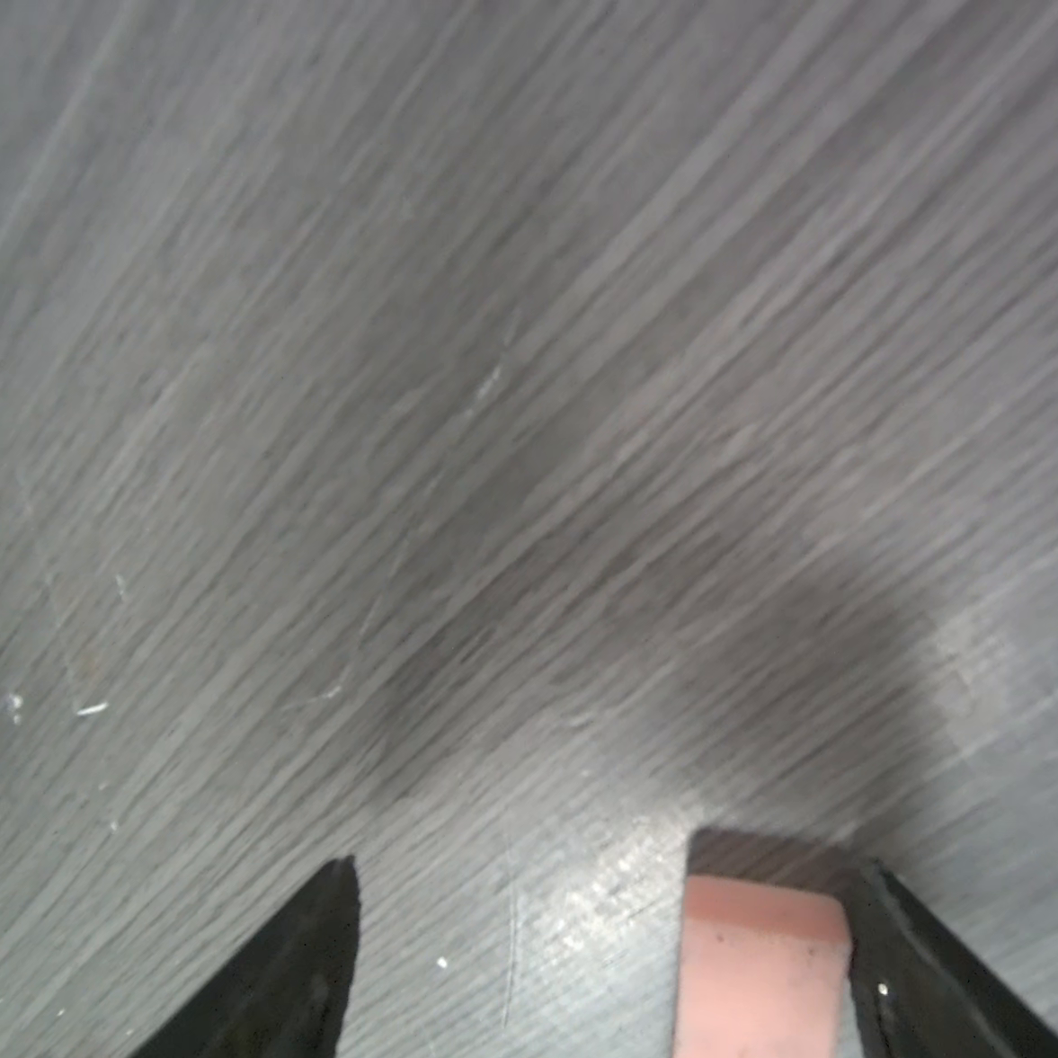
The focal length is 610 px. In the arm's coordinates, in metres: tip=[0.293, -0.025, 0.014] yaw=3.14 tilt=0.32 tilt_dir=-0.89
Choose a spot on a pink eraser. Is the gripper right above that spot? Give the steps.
Pink eraser: pixel (759, 979)
Spot straight below the gripper: (627, 864)
Gap right in the picture ≈ 0.021 m
Gap up in the picture ≈ -0.008 m
Picture right, in the arm's axes = (cos(yaw), sin(yaw)) = (cos(3.14), sin(3.14)) = (-1.000, 0.002)
Picture up, in the arm's axes = (-sin(yaw), cos(yaw)) = (-0.002, -1.000)
Move = gap right · picture right + gap up · picture up = 0.021 · (-1.000, 0.002) + (-0.008) · (-0.002, -1.000) = (-0.021, 0.008) m
Target = tip + move = (0.293, -0.025) + (-0.021, 0.008) = (0.272, -0.017) m
Distance to move = √((-0.021)² + 0.008²) = 0.022 m
Lined up (within 0.02 m)? 0.022 ≥ 0.02, so no
